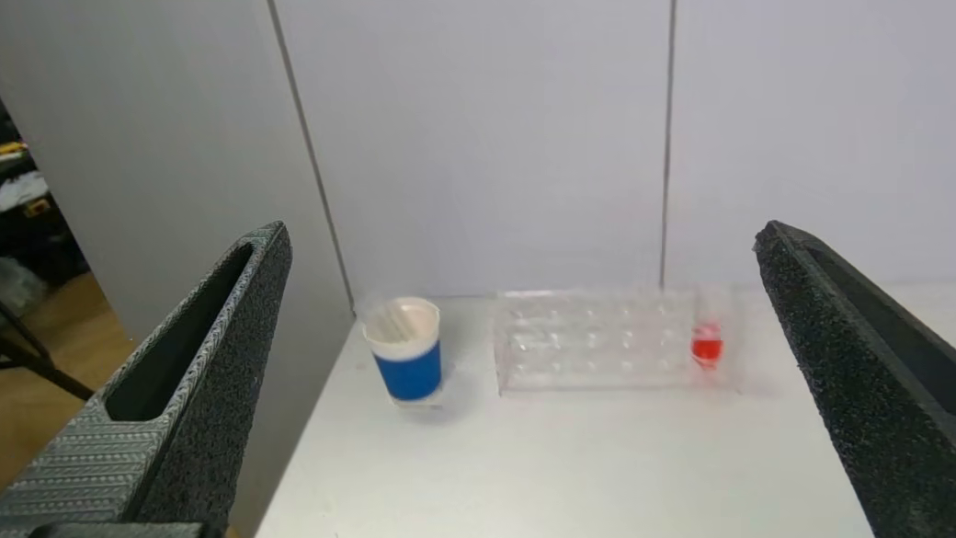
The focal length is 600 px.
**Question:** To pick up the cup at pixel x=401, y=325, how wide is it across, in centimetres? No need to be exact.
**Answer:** Around 7 centimetres across.

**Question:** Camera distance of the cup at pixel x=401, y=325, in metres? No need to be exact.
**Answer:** About 0.62 metres.

